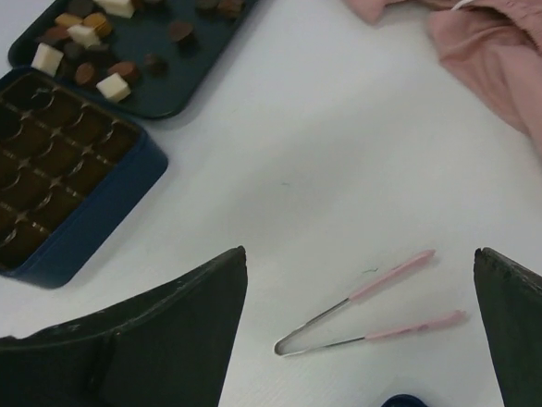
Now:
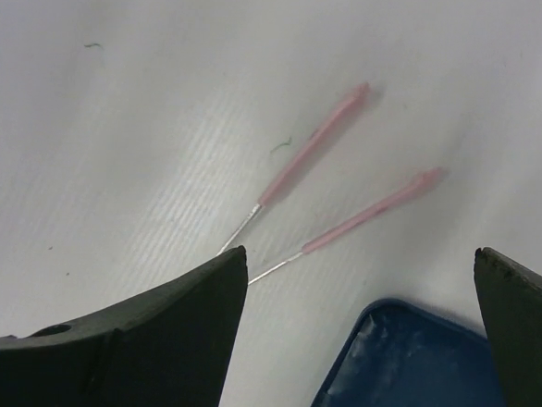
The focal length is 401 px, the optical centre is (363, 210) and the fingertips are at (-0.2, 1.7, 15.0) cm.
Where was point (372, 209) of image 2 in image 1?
[417, 324]
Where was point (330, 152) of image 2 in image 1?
[400, 283]
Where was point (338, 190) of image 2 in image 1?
[399, 307]
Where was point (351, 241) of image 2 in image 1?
[396, 344]
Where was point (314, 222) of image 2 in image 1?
[378, 323]
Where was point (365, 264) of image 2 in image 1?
[400, 364]
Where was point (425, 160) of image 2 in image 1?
[458, 305]
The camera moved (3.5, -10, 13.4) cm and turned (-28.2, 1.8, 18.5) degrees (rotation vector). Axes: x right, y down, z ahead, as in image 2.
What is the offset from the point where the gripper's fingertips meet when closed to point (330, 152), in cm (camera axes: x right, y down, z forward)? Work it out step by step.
Same point in image 1: (400, 283)
Lens distortion: small
Without the rotation = (400, 283) rotated by (28.2, -1.8, -18.5) degrees = (377, 70)
Disparity in y = 70 - 152 = -82 px
Pixels from centre = 70 - 210 = -140 px
Depth = (focal length · move down - pixels from centre · move ahead) / disparity = (401 · (-10) - (-140) · 13.4) / (-82) = (-4010 - (-1876)) / (-82) = -2134 / (-82) = 26.0 cm
Right of the camera = (x - centre x) · depth / focal length = (330 - 363) · 26.0 / 401 = -2.1 cm
Down from the camera = (y - centre y) · depth / focal length = (152 - 210) · 26.0 / 401 = -3.8 cm
From the fingertips = (right, down, depth) - fingertips = (-2.1, -3.8, 26.0) - (-0.2, 1.7, 15.0) = (-1.9, -5.5, 11.0) cm
Is that point where the fingertips would close? no
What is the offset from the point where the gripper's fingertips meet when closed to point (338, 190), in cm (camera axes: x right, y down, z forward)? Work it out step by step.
Same point in image 1: (399, 307)
Lens distortion: small
Without the rotation = (399, 307) rotated by (28.2, -1.8, -18.5) degrees = (383, 94)
Disparity in y = 94 - 190 = -96 px
Pixels from centre = 94 - 210 = -116 px
Depth = (focal length · move down - pixels from centre · move ahead) / disparity = (401 · (-10) - (-116) · 13.4) / (-96) = (-4010 - (-1554.4)) / (-96) = -2455.6 / (-96) = 25.6 cm
Right of the camera = (x - centre x) · depth / focal length = (338 - 363) · 25.6 / 401 = -1.6 cm
Down from the camera = (y - centre y) · depth / focal length = (190 - 210) · 25.6 / 401 = -1.3 cm
From the fingertips = (right, down, depth) - fingertips = (-1.6, -1.3, 25.6) - (-0.2, 1.7, 15.0) = (-1.4, -3.0, 10.6) cm
Is that point where the fingertips would close? no
